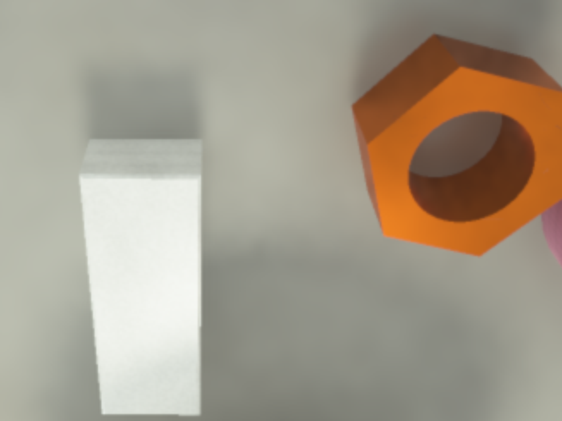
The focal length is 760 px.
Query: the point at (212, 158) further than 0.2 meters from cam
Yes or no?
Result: no
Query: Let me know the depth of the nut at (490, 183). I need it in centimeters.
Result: Roughly 14.5 centimeters.
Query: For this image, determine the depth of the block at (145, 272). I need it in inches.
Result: I'd estimate 5.5 inches.
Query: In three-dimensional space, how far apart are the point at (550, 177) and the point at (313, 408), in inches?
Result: 3.2 inches or so.
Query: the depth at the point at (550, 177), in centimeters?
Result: Depth: 13.5 centimeters.
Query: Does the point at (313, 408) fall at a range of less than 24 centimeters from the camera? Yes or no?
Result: yes
